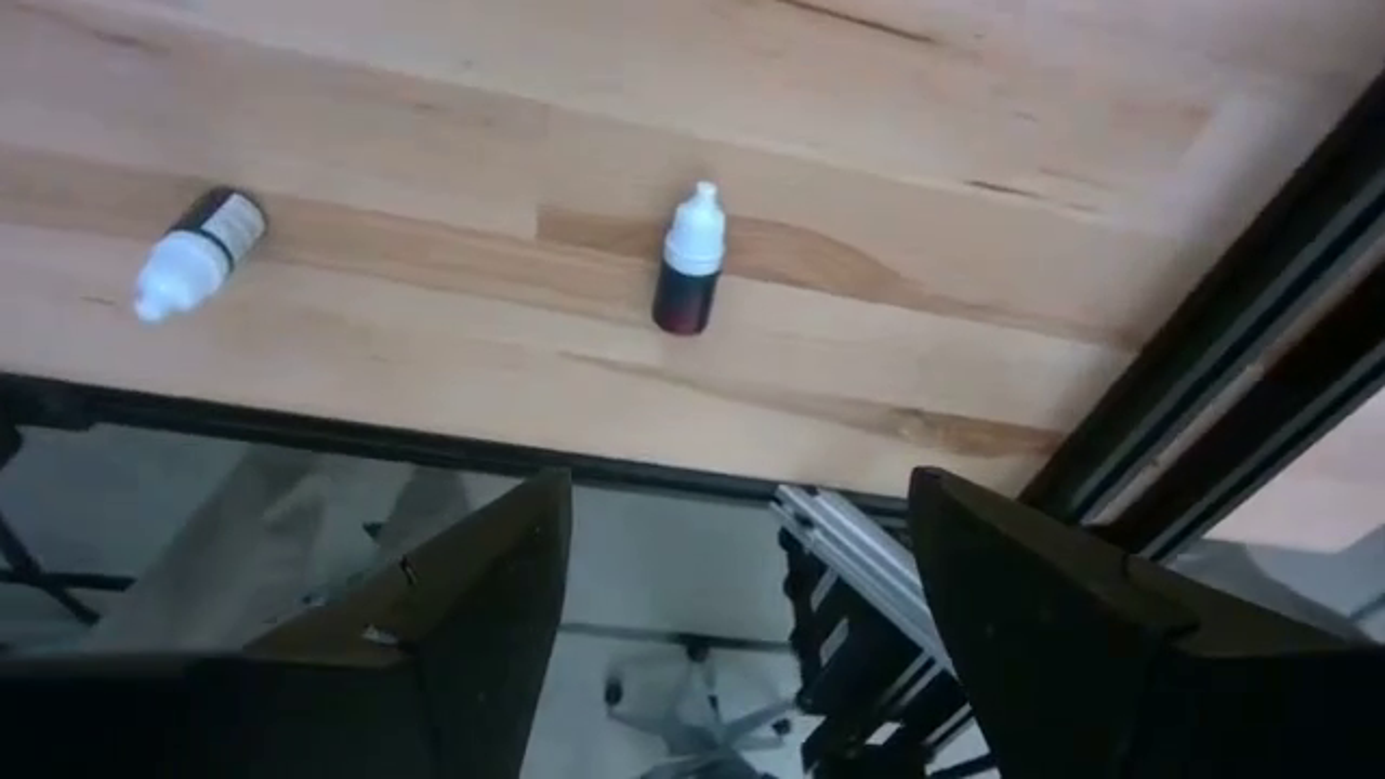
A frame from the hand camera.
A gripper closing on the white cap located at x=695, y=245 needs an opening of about 0.016 m.
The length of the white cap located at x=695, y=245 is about 0.022 m.
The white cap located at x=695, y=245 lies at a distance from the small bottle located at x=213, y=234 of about 0.135 m.
